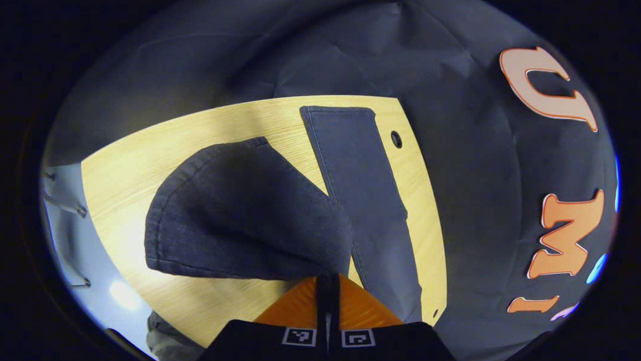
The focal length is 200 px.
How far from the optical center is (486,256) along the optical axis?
0.452 meters

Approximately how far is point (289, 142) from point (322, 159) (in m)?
0.068

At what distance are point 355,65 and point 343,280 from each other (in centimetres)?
76.4

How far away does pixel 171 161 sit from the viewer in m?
0.183

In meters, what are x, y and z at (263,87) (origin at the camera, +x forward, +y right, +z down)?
(0.710, -0.244, -0.451)

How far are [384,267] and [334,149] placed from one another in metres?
0.305

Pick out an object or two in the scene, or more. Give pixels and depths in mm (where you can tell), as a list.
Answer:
- jeans [360, 185]: 375 mm
- table [120, 185]

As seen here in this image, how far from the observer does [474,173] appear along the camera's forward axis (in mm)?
475

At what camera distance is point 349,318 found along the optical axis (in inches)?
2.89

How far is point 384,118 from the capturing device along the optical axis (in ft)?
1.696

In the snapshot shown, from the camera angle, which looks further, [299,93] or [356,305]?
[299,93]

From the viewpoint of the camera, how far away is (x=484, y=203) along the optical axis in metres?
0.460

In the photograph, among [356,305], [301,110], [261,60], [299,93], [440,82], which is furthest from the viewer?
[299,93]

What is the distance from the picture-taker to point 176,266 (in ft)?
0.444

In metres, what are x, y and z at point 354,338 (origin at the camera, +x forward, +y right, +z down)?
(0.053, 0.013, 0.074)

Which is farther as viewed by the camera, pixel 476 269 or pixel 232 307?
pixel 476 269

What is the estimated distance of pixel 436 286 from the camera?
0.561 metres

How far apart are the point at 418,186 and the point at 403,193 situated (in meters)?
0.112
